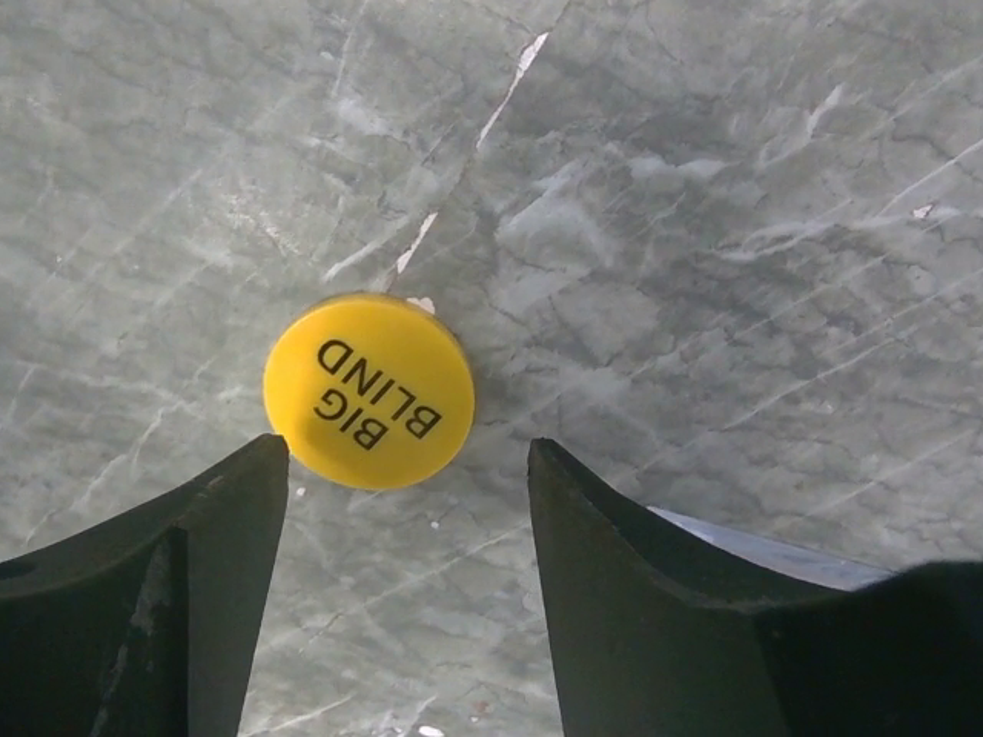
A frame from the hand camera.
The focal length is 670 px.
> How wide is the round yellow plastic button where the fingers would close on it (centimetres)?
~4.9 centimeters.
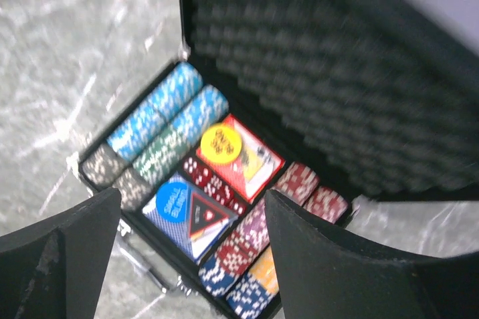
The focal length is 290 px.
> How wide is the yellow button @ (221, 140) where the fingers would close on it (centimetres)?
~5.0 centimeters.
